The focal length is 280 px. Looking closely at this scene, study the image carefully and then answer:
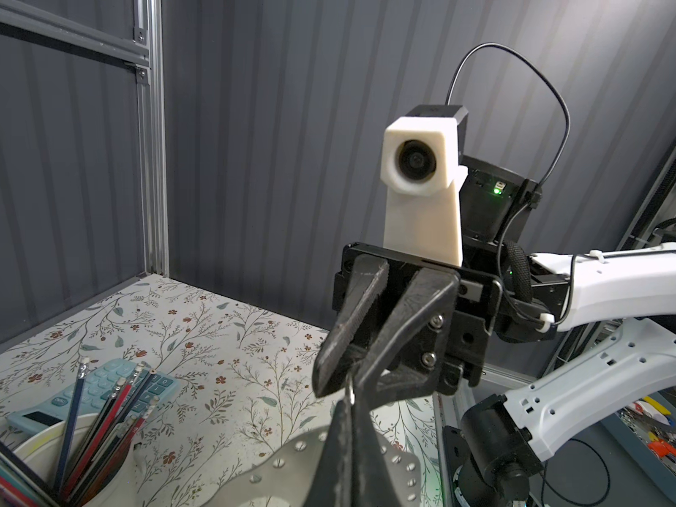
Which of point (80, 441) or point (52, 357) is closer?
point (80, 441)

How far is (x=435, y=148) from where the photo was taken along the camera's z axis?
0.453 feet

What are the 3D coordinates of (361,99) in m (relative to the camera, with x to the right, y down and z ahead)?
(0.046, -0.279, 0.550)

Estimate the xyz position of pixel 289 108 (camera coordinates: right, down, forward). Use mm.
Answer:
(-97, -276, 585)

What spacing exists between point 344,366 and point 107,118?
2.261 feet

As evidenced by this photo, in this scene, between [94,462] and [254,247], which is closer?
[94,462]

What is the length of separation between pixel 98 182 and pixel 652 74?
1016 millimetres

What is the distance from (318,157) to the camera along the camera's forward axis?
0.60 meters

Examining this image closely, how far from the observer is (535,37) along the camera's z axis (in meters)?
0.46

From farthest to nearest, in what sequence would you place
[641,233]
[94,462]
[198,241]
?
[198,241]
[641,233]
[94,462]

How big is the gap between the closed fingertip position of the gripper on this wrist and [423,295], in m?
0.07

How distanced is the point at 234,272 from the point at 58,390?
373 millimetres

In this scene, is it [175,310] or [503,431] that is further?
[175,310]

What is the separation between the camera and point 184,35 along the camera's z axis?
58.6 cm

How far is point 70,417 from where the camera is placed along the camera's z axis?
11.28 inches

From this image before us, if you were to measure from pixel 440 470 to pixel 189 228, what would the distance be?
71.3 cm

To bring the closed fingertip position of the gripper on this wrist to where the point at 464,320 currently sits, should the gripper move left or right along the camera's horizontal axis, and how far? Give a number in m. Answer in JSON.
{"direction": "right", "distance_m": 0.074}

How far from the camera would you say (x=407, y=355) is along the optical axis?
0.16m

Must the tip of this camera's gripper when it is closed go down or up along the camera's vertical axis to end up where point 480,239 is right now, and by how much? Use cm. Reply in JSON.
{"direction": "up", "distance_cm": 6.1}

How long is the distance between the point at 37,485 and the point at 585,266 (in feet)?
1.74

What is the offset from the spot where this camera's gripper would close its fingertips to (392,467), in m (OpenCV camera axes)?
(0.049, 0.137, 0.171)

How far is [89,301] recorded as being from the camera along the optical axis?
1.992 feet

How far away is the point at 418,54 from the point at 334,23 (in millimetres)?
163

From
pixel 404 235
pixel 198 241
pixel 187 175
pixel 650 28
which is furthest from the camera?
pixel 198 241

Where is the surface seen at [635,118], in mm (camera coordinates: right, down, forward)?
(515, -219, 469)

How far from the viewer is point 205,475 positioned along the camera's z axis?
0.37m

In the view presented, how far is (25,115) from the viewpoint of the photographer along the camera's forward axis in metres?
0.46
